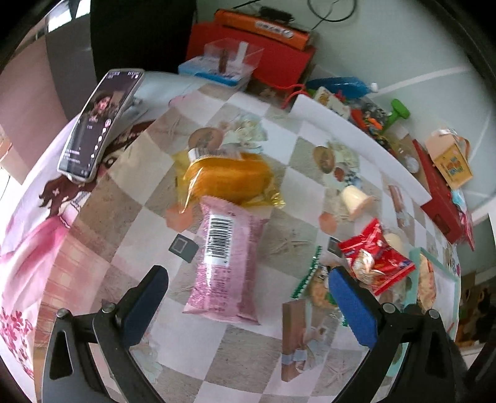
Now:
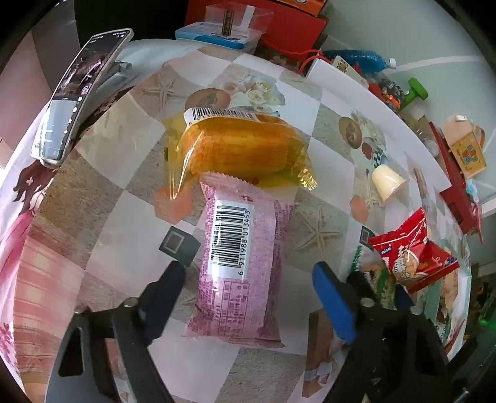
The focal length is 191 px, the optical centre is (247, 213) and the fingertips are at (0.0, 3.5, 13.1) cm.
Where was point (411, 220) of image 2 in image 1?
[369, 227]
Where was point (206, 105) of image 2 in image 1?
[204, 143]
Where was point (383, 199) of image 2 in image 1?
[350, 214]
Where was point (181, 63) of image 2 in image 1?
[184, 104]
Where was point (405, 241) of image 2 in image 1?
[364, 245]
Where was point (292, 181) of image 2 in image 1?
[267, 202]
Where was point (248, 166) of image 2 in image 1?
[234, 191]
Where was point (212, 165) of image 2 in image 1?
[208, 191]
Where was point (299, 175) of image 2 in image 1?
[272, 198]
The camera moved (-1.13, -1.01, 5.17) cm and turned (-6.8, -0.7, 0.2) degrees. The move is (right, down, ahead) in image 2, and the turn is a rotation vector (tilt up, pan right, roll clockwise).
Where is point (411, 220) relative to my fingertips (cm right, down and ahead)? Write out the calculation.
In image 1: (369, 227)
Lens distortion: too large to triangulate
Depth by eye ≈ 11.2 cm
Right of the camera ≈ 13.3 cm
Down from the camera ≈ 0.6 cm
Offset = (right, down, depth) − fingertips = (13.3, 0.6, 11.2) − (0.0, 3.5, 13.1) = (13.3, -2.9, -1.9) cm
If I closed now, would that point be between the fingertips? no
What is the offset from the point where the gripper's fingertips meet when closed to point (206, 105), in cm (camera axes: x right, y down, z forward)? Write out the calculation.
In image 1: (204, 143)
Lens distortion: too large to triangulate
Depth by eye ≈ 15.9 cm
Right of the camera ≈ -3.9 cm
Down from the camera ≈ -10.3 cm
Offset = (right, down, depth) − fingertips = (-3.9, -10.3, 15.9) − (0.0, 3.5, 13.1) = (-3.9, -13.8, 2.8) cm
If I closed now, would that point be between the fingertips? no
